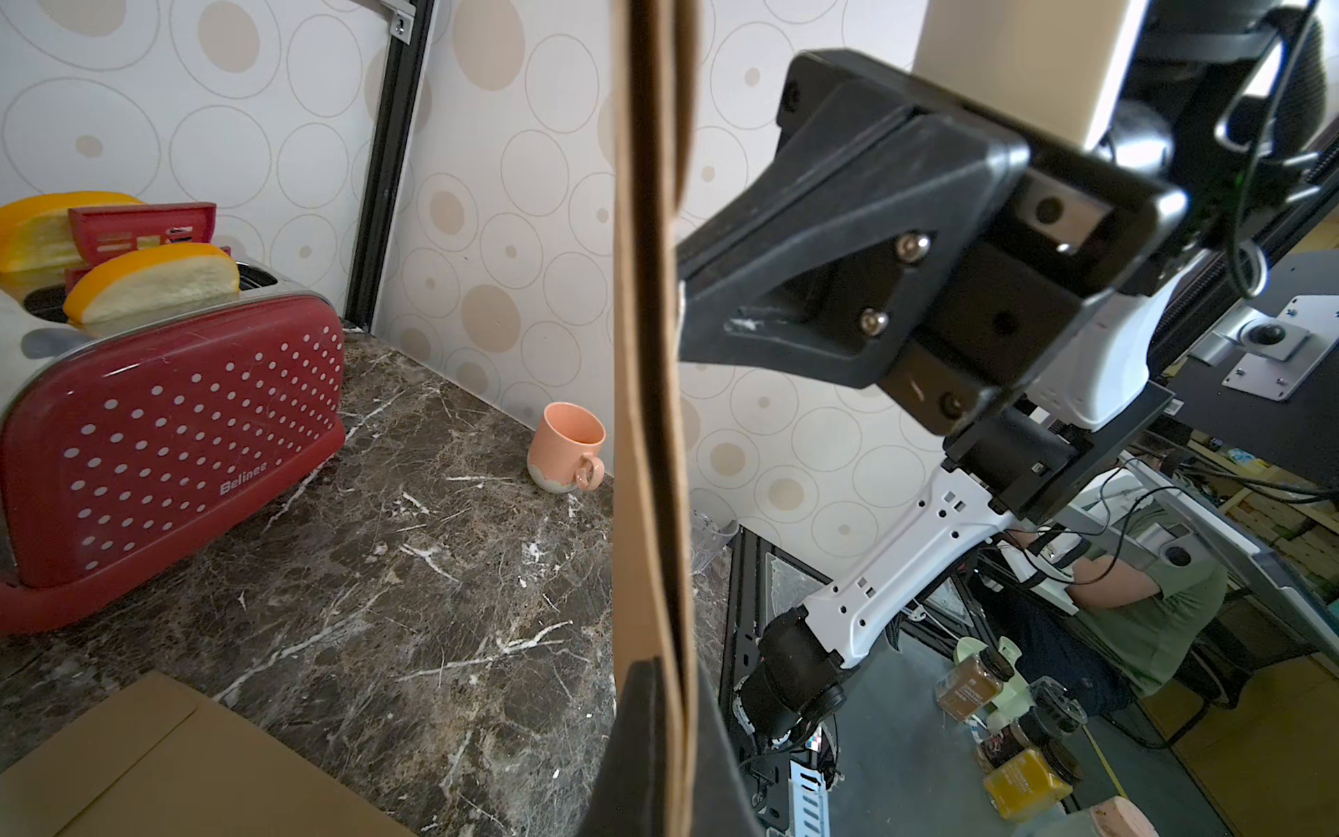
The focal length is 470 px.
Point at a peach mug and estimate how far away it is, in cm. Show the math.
Position in the image: (566, 448)
Edges: (565, 493), (567, 403)
Size in pixels = sqrt((567 - 565)**2 + (493 - 403)**2) = 90 px
Real size ~ 11.8 cm
Distance = focal length * real size / size in pixels = 470 * 11.8 / 90 = 61.6 cm
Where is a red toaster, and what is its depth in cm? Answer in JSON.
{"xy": [165, 448], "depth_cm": 32.9}
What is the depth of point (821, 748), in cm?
53.1
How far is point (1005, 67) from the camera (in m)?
0.11
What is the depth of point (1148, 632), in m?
1.26
